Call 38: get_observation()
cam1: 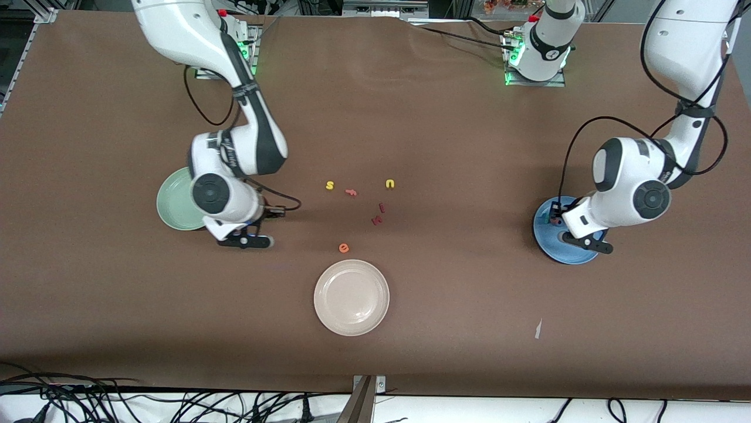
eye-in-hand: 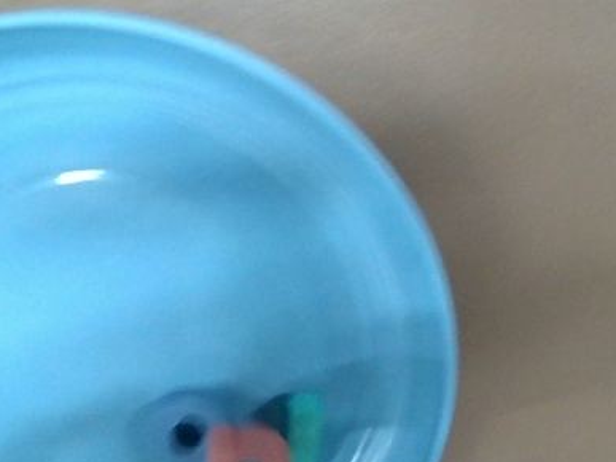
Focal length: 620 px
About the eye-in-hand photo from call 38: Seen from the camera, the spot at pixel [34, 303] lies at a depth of 173mm.
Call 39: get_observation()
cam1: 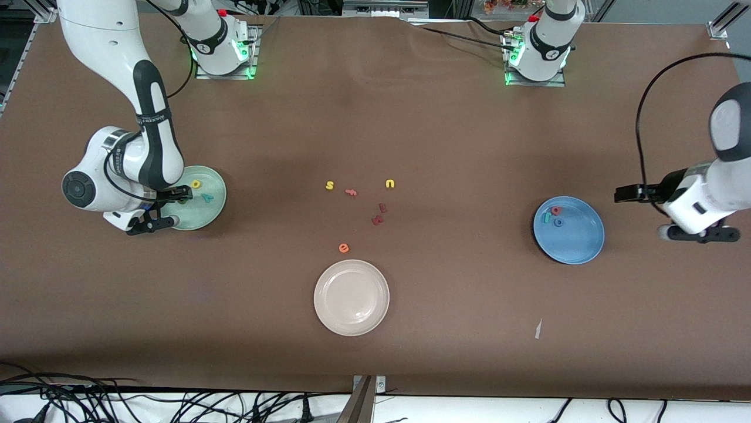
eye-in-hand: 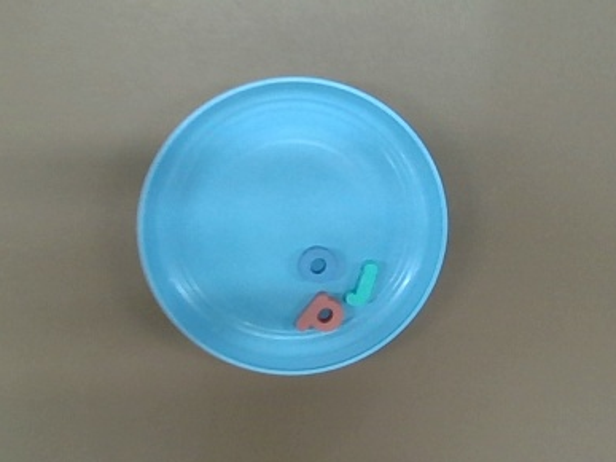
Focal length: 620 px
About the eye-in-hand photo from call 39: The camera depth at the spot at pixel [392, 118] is 385mm.
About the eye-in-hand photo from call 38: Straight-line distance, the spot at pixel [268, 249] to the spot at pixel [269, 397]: 48mm.
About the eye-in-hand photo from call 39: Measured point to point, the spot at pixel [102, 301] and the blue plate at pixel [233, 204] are 117mm apart.
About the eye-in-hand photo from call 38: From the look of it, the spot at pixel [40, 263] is 171mm from the camera.
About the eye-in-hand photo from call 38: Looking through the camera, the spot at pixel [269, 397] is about 188mm away.
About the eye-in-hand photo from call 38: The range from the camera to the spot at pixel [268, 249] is 178mm.
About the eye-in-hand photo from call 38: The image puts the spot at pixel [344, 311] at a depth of 182mm.
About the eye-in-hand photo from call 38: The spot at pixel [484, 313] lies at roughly 198mm from the camera.
